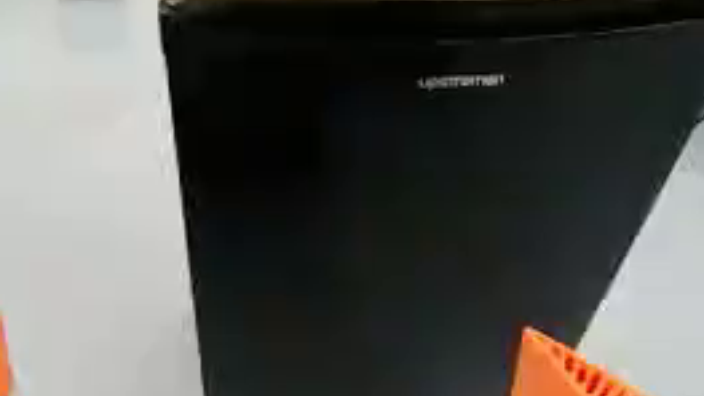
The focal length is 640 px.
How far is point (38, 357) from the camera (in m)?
1.141
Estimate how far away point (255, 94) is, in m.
0.507
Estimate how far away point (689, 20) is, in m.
0.497
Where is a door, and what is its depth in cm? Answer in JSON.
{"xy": [376, 333], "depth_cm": 72.3}
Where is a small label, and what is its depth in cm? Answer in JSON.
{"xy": [461, 84], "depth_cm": 51.4}
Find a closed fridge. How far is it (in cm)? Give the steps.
Pixel: (421, 196)
Opposite edges: (181, 188), (678, 159)
Size in the image = √((678 − 181)² + (188 − 159)²) = 498 px
Actual size ≈ 45.4 cm
Depth = focal length × actual size / size in the image = 640 × 45.4 / 498 = 58.3 cm
